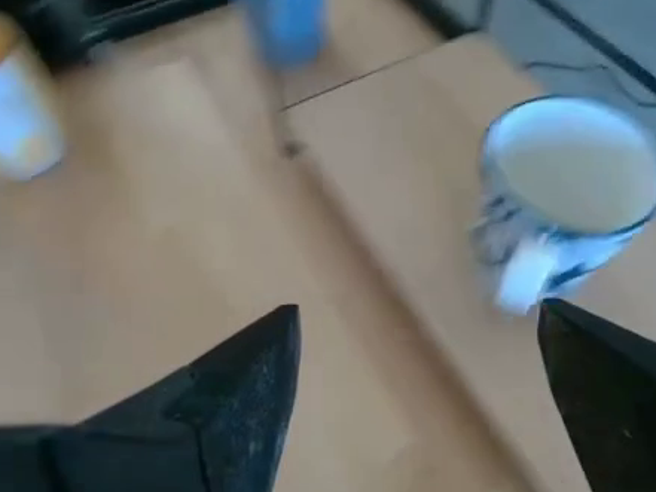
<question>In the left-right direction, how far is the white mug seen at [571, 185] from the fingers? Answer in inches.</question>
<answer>It comes to 3.3 inches to the right.</answer>
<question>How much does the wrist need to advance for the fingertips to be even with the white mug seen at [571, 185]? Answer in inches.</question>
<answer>I'd say 5.1 inches.</answer>
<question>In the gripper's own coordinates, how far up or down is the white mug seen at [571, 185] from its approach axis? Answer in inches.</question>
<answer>Around 0.2 inches up, I think.</answer>
